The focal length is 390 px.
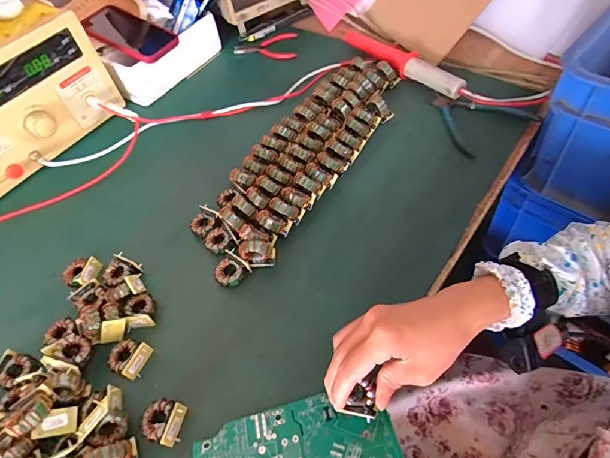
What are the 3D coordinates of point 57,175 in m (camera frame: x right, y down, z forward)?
(-0.380, -0.082, 0.600)

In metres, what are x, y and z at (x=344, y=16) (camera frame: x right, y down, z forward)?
(0.073, -0.390, 0.720)

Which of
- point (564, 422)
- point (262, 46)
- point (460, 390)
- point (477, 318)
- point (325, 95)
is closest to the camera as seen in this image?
point (477, 318)

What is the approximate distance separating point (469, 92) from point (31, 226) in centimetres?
66.3

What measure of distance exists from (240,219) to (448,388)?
34.0cm

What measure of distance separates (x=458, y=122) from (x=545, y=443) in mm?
409

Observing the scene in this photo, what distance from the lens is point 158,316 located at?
44.4 cm

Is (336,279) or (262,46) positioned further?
(262,46)

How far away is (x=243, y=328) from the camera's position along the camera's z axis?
0.428 metres

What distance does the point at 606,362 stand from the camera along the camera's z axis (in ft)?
2.223

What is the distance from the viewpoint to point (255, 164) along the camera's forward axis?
53.0cm

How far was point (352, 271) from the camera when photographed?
1.490ft

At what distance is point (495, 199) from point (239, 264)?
32.7 centimetres

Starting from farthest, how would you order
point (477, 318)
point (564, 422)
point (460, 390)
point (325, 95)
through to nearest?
point (325, 95) > point (460, 390) > point (564, 422) > point (477, 318)

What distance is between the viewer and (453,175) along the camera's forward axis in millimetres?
517

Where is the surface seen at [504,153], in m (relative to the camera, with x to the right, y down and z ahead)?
(0.267, -0.101, 0.521)

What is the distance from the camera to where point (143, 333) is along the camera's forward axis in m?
0.435

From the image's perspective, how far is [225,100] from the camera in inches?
28.11

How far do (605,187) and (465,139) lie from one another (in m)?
0.180

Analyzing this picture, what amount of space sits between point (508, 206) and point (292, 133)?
36.6cm

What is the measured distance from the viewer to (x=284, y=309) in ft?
1.443

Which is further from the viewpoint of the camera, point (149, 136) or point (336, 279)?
point (149, 136)

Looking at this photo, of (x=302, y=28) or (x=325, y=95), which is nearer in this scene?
(x=325, y=95)
